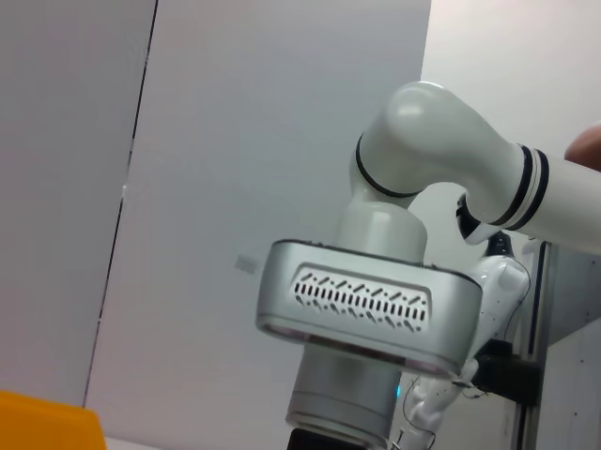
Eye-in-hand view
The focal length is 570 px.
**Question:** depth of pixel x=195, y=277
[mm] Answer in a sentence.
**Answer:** In this image, the depth of pixel x=195, y=277 is roughly 800 mm.

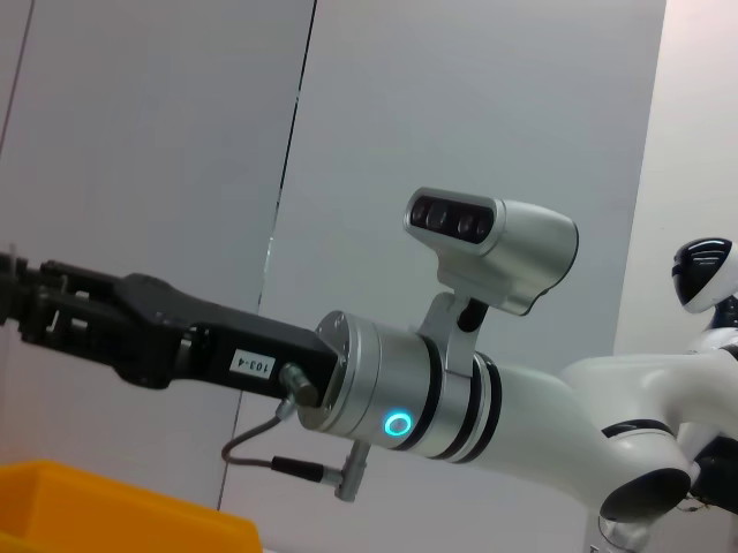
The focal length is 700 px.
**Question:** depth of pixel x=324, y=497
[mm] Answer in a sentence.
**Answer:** In this image, the depth of pixel x=324, y=497 is roughly 788 mm.

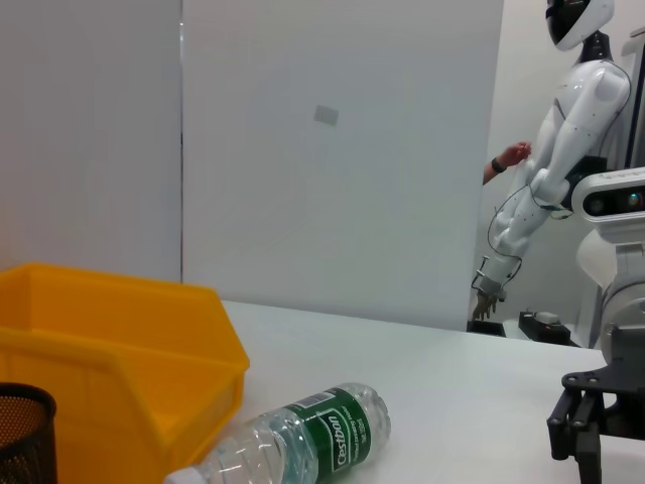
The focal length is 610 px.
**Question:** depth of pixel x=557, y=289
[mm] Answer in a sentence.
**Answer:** In this image, the depth of pixel x=557, y=289 is roughly 2509 mm.

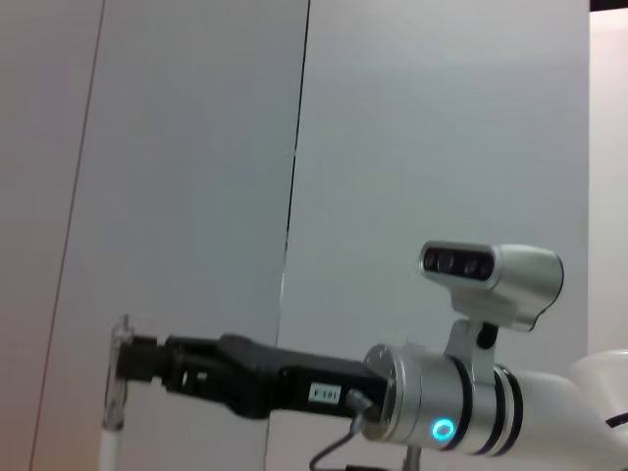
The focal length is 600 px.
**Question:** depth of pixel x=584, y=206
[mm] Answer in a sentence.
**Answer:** In this image, the depth of pixel x=584, y=206 is roughly 735 mm.

